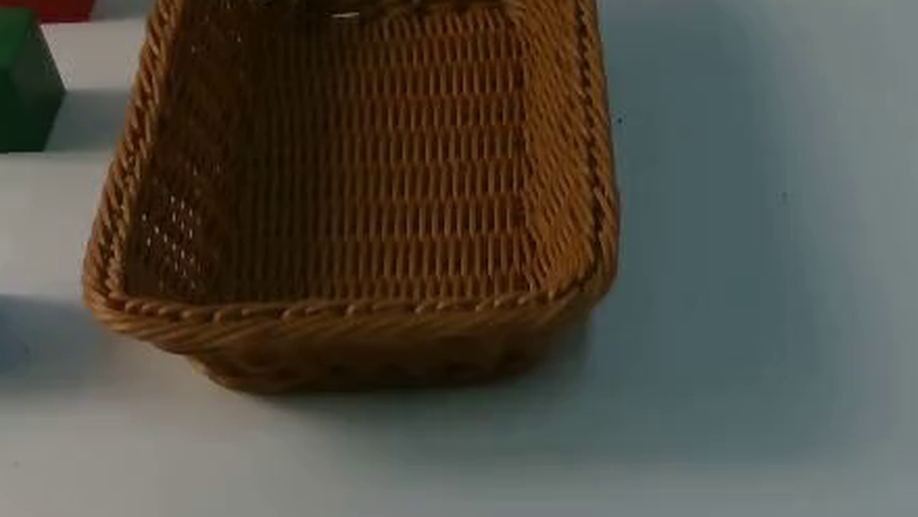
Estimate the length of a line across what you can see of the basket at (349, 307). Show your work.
Actual span: about 19.9 cm
Opposite edges: (117, 145), (609, 130)
Span in pixels = sqrt((609 - 117)^2 + (145 - 130)^2) = 492 px
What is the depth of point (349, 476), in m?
0.484
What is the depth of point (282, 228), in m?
0.570
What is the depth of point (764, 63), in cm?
63.9
